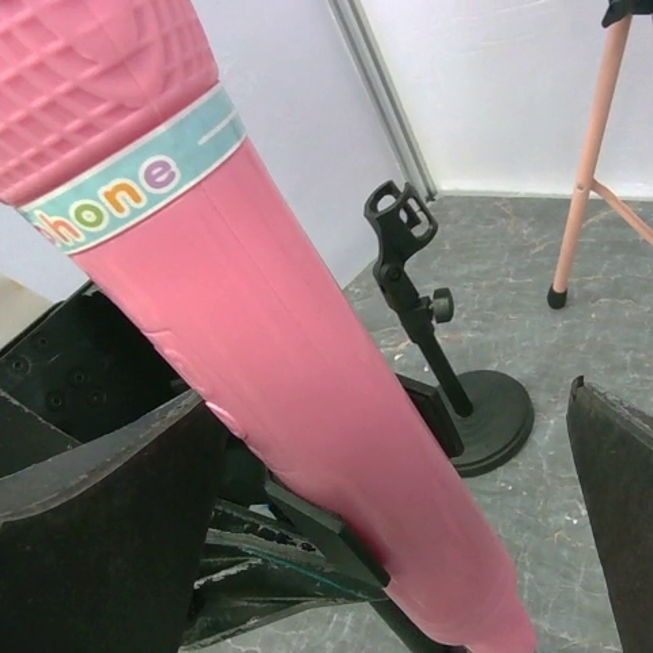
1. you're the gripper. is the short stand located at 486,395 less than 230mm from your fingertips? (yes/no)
no
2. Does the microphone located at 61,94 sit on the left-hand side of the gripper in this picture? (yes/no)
yes
